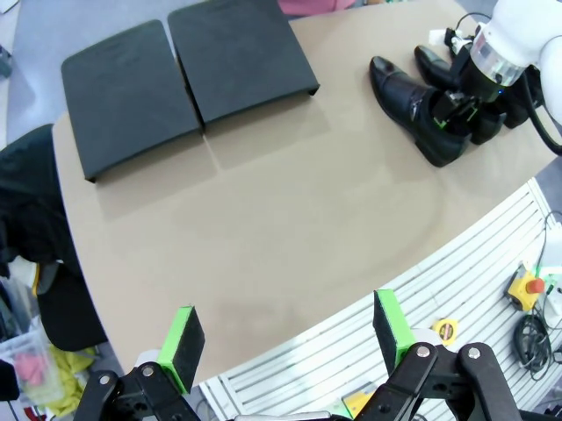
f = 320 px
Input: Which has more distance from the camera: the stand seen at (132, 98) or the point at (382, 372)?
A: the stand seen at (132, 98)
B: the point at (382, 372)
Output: B
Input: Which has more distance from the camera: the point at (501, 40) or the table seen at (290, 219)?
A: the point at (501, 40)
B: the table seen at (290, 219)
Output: B
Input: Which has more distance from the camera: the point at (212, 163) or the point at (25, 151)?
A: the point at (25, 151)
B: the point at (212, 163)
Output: A
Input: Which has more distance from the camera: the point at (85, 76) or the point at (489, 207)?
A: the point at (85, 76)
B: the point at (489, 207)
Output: B
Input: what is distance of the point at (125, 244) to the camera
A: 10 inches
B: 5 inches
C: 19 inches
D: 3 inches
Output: C
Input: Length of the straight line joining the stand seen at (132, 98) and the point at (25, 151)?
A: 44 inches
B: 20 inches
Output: B
